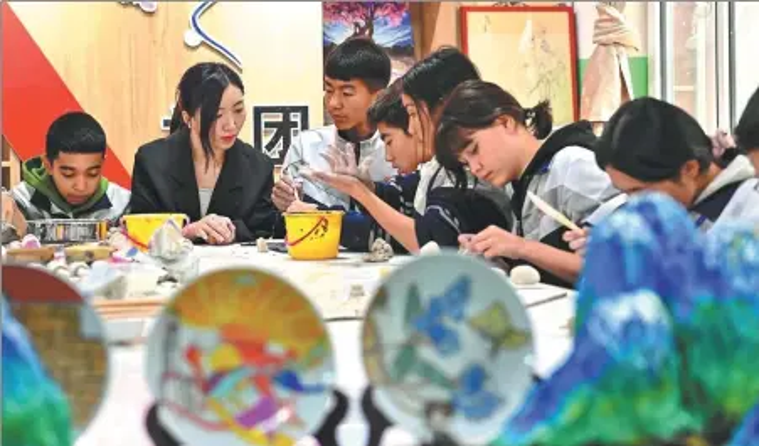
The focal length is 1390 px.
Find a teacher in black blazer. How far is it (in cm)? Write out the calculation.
Position in the image: (207, 164)
Opposite edges: (194, 66), (217, 243)
Size in the image = √((217 − 194)² + (243 − 66)²) = 178 px
Physical size ≈ 63.5 cm
Distance = focal length × physical size / size in the image = 1390 × 63.5 / 178 = 495.9 cm
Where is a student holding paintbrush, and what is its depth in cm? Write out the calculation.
Position in the image: (527, 172)
Opposite edges: (463, 83), (581, 265)
Size in the image = √((581 − 463)² + (265 − 83)²) = 217 px
Physical size ≈ 56.3 cm
Distance = focal length × physical size / size in the image = 1390 × 56.3 / 217 = 360.6 cm
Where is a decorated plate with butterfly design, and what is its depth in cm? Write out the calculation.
Position in the image: (448, 349)
Opposite edges: (429, 256), (467, 441)
Size in the image = √((467 − 429)² + (441 − 256)²) = 189 px
Physical size ≈ 27.9 cm
Distance = focal length × physical size / size in the image = 1390 × 27.9 / 189 = 205.2 cm
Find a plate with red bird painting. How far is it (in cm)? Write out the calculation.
Position in the image: (239, 361)
Opposite edges: (147, 347), (334, 376)
Size in the image = √((334 − 147)² + (376 − 347)²) = 189 px
Physical size ≈ 28.3 cm
Distance = focal length × physical size / size in the image = 1390 × 28.3 / 189 = 208.1 cm
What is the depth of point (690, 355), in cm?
206.2
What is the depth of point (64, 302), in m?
2.085
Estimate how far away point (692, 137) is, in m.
2.929
